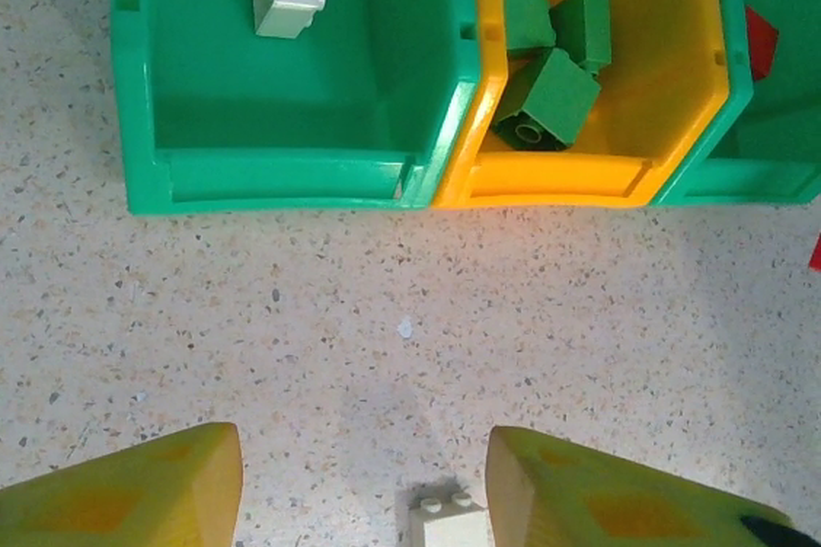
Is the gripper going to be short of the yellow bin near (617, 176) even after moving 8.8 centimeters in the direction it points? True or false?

true

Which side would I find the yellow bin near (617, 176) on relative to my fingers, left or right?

Right, judging by the image.

